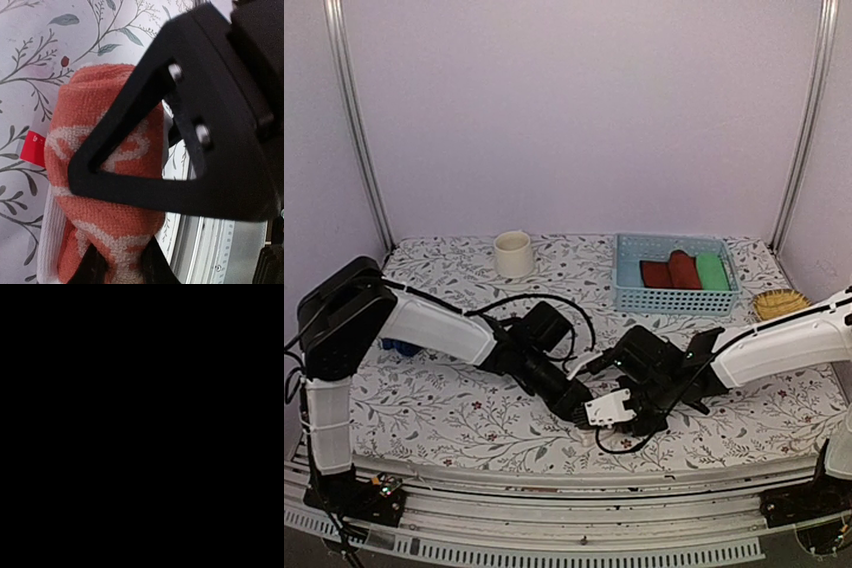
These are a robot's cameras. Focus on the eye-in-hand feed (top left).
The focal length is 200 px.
Compute the depth of the roll at (108, 231) in camera coordinates. (in m) Format: JSON
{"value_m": 0.07}
depth of the spot at pixel (171, 15)
(in m) Format: JSON
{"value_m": 0.24}
What's the z-distance of the spot at pixel (43, 247) from the camera in m? Format: JSON
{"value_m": 0.08}
What's the camera depth reading for the spot at pixel (102, 34) in m? Format: JSON
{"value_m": 0.14}
How far is the spot at pixel (134, 276) from where the picture was taken in m? Format: JSON
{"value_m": 0.07}
The spot at pixel (61, 76) and the spot at pixel (148, 139): which one is nearer to the camera? Format: JSON
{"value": "spot at pixel (148, 139)"}
